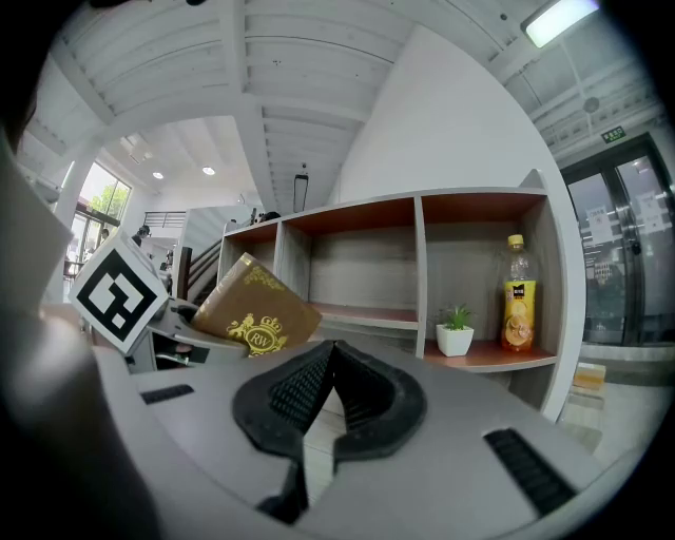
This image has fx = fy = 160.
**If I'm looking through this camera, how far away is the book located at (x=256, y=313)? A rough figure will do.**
Around 18 cm

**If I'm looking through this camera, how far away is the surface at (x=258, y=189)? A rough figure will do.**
Around 246 cm

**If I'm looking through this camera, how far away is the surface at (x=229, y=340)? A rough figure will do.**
Around 16 cm

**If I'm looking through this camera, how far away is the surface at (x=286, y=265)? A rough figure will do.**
Around 39 cm

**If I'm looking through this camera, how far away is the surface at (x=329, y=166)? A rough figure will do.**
Around 222 cm

